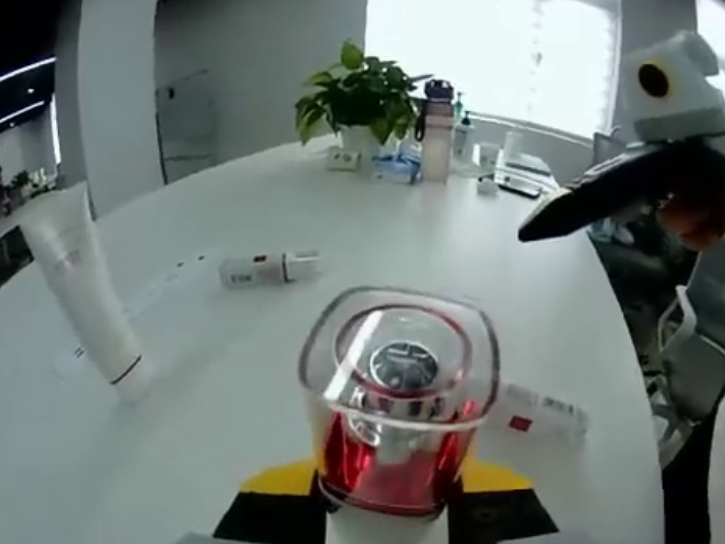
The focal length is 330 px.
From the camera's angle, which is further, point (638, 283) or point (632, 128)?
point (632, 128)

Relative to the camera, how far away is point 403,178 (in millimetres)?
764

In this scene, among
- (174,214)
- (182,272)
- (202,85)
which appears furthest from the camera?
(202,85)

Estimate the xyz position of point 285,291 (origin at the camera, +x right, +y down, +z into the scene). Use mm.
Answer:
(-89, 21, 373)

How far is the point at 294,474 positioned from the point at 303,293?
0.939 feet

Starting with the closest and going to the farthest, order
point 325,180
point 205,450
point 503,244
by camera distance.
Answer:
point 205,450 → point 503,244 → point 325,180

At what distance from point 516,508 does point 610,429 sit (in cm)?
22.5

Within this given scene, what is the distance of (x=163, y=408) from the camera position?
22.5 cm

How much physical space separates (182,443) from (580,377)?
0.352 m

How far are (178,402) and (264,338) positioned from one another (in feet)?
0.345

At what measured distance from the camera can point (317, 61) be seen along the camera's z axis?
2.115 m

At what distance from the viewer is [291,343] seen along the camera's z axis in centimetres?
29.9

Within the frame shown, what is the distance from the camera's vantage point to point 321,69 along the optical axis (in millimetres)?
2138

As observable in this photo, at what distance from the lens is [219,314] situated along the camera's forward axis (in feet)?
1.104

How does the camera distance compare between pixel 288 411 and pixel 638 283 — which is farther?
pixel 638 283

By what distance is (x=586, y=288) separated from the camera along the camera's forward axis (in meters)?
0.389

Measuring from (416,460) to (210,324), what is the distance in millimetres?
308

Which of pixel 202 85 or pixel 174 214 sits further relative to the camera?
pixel 202 85

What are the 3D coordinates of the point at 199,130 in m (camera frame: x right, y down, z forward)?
(-1.573, -1.401, 2.708)

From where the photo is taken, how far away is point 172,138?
9.326ft

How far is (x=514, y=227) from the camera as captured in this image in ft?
1.841

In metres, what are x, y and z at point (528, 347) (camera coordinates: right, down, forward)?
(0.164, 0.072, 0.291)

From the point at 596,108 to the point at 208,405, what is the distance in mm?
2452
